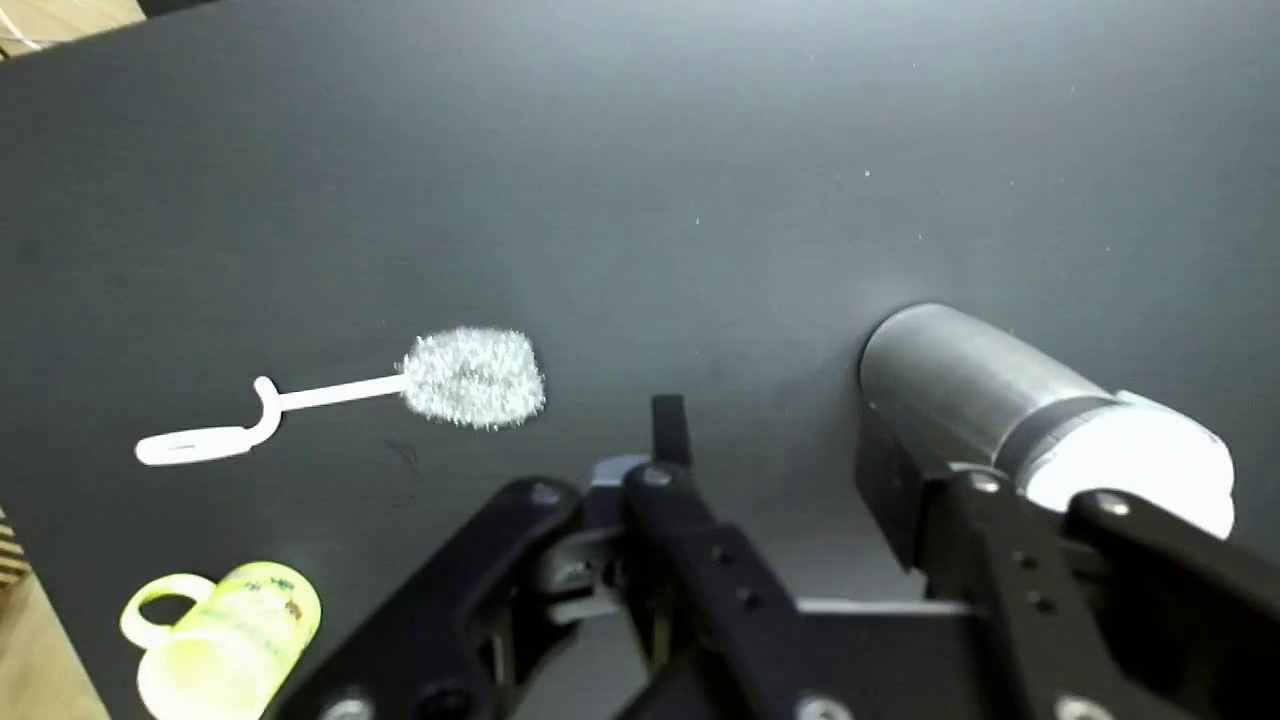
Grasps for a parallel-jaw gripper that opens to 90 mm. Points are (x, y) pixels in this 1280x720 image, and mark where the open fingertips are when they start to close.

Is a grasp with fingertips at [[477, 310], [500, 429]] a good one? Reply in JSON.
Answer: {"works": true}

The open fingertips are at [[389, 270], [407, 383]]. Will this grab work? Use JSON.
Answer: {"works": false, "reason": "finger_hits_object"}

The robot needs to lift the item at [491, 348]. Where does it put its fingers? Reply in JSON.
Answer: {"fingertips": [[460, 428], [484, 314]]}

